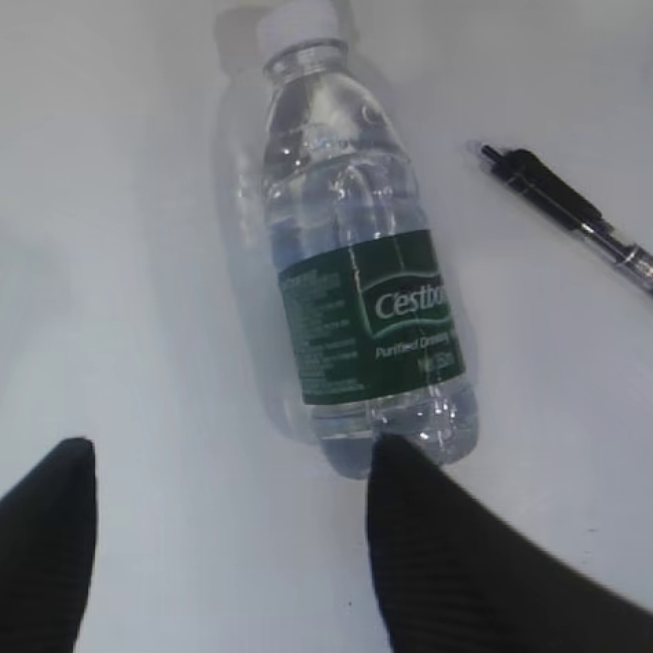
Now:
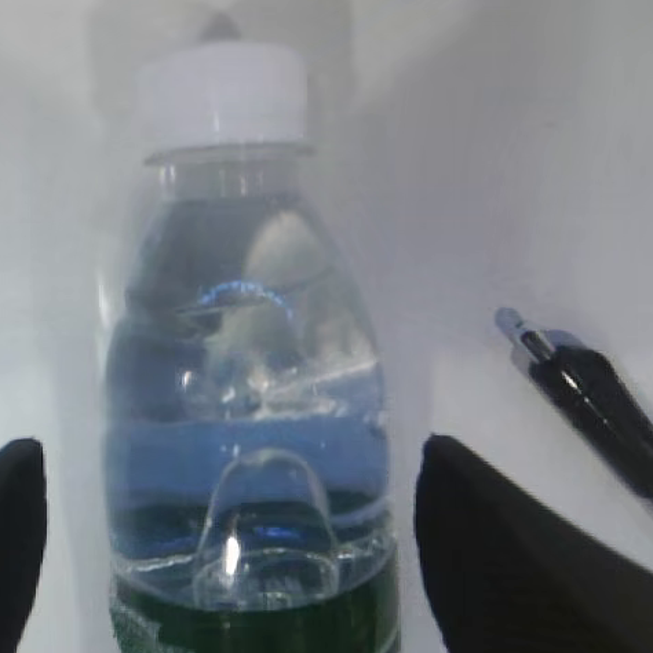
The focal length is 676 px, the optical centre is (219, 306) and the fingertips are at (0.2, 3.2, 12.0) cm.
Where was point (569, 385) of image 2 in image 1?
[511, 170]
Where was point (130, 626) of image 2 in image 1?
[298, 283]
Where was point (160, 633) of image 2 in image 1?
[317, 272]
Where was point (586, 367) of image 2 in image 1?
[520, 158]
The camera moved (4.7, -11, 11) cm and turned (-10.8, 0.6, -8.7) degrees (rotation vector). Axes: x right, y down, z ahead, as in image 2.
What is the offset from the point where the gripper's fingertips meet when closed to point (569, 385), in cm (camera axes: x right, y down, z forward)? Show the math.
Match in image 1: (511, 170)
Lens distortion: small
Without the rotation = (511, 170) rotated by (10.8, -0.6, 8.7) degrees = (545, 81)
Parallax in y = 81 - 385 = -304 px
Pixels from centre = 81 - 306 = -225 px
Depth = (focal length * move down - pixels from centre * move ahead) / parallax = (676 * (-11) - (-225) * 11) / (-304) = (-7436 - (-2475)) / (-304) = -4961 / (-304) = 16.3 cm
Right of the camera = (x - centre x) * depth / focal length = (569 - 219) * 16.3 / 676 = 8.4 cm
Down from the camera = (y - centre y) * depth / focal length = (385 - 306) * 16.3 / 676 = 1.9 cm
From the fingertips = (right, down, depth) - fingertips = (8.4, 1.9, 16.3) - (0.2, 3.2, 12.0) = (8.2, -1.3, 4.3) cm
Would closing now pinch that exact spot? no
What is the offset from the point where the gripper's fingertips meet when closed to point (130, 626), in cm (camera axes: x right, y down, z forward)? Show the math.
Match in image 1: (298, 283)
Lens distortion: small
Without the rotation = (298, 283) rotated by (10.8, -0.6, 8.7) degrees = (305, 166)
Parallax in y = 166 - 626 = -460 px
Pixels from centre = 166 - 306 = -140 px
Depth = (focal length * move down - pixels from centre * move ahead) / parallax = (676 * (-11) - (-140) * 11) / (-460) = (-7436 - (-1540)) / (-460) = -5896 / (-460) = 12.8 cm
Right of the camera = (x - centre x) * depth / focal length = (130 - 219) * 12.8 / 676 = -1.7 cm
Down from the camera = (y - centre y) * depth / focal length = (626 - 306) * 12.8 / 676 = 6.1 cm
From the fingertips = (right, down, depth) - fingertips = (-1.7, 6.1, 12.8) - (0.2, 3.2, 12.0) = (-1.9, 2.9, 0.8) cm
Would closing now pinch that exact spot? no
